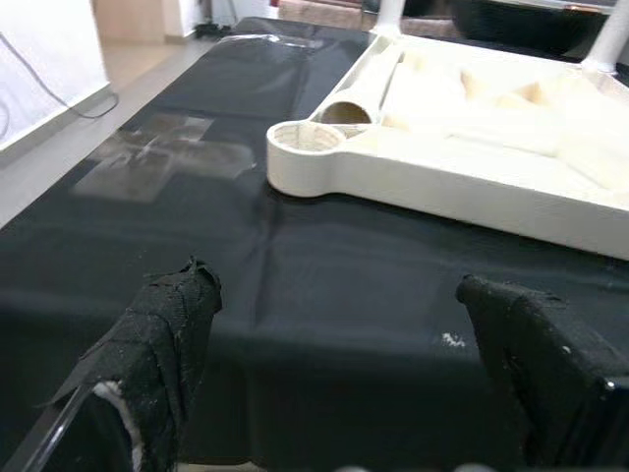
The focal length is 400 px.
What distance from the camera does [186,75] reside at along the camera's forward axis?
46.5 centimetres

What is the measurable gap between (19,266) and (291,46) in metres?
0.560

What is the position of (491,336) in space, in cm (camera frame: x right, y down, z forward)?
(3.8, 2.2, 8.9)

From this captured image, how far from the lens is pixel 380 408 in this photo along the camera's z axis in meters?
0.187

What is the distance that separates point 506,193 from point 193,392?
228 mm

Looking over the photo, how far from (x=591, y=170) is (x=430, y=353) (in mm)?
262

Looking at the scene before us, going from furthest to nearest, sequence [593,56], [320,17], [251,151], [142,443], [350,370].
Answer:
[320,17]
[593,56]
[251,151]
[350,370]
[142,443]

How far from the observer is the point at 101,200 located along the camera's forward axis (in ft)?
0.812

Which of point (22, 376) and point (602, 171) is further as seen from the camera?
point (602, 171)

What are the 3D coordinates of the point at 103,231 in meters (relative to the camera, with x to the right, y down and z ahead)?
(-0.121, -0.003, 0.223)

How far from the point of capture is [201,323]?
0.286 feet

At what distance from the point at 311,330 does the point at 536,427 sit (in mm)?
122

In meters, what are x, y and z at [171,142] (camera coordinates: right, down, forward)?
(-0.120, -0.077, 0.323)

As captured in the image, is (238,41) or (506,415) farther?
(238,41)

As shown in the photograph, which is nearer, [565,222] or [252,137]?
[565,222]

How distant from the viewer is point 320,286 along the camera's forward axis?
0.687 feet

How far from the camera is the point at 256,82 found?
0.476 metres

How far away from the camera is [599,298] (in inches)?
8.83

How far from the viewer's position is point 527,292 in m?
0.082

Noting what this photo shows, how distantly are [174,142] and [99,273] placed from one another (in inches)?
6.29

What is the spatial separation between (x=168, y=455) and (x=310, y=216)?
198mm

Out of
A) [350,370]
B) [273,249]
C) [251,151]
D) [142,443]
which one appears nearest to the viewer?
[142,443]

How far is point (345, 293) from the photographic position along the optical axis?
0.207 m
